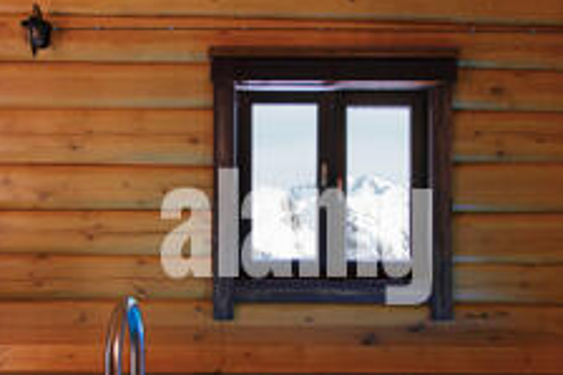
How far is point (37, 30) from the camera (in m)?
3.648
